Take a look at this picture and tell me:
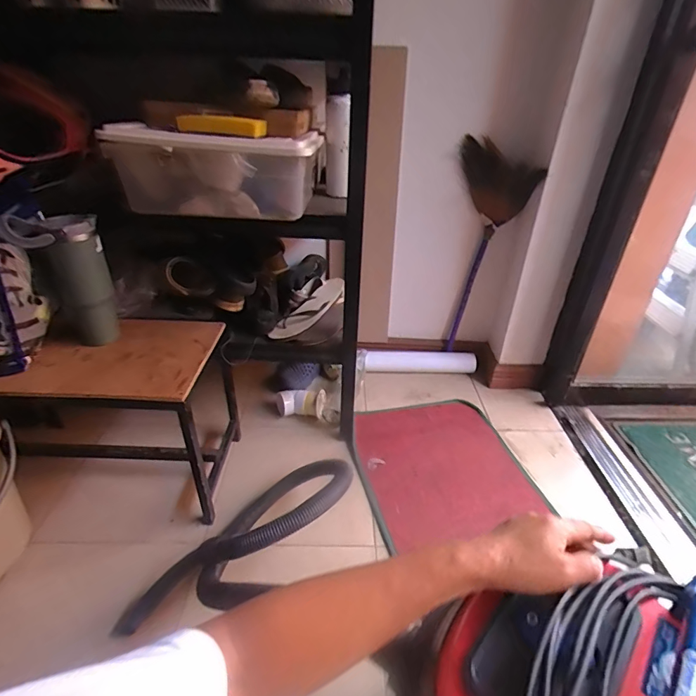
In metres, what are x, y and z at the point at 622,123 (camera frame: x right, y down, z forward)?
(0.720, -0.589, 1.107)

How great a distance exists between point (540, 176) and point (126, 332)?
1206 mm

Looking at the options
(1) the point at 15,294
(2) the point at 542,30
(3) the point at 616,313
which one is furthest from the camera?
(3) the point at 616,313

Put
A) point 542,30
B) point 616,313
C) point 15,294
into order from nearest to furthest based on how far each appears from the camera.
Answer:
point 15,294, point 542,30, point 616,313

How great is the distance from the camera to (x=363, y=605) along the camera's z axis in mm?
315

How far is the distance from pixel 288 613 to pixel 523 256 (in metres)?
1.269

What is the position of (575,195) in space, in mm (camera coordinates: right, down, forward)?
(644, -433, 1193)

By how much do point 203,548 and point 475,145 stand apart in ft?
4.207

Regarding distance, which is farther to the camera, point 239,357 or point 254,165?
point 239,357

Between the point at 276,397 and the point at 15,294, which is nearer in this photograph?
the point at 15,294

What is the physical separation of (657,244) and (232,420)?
1.329 meters

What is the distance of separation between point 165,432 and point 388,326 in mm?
842

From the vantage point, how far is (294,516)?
789mm

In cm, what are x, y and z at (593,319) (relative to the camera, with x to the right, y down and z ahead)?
(76.7, -8.9, 131.7)

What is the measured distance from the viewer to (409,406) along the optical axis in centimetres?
140.6

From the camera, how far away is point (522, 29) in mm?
1110

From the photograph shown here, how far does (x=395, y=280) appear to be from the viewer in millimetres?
1596

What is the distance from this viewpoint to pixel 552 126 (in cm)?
116.2

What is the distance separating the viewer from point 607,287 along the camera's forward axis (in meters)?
1.251

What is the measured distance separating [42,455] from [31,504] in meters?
0.125

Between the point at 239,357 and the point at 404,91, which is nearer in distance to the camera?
the point at 239,357

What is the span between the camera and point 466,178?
1.346 m

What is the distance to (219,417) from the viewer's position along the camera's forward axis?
1304 millimetres
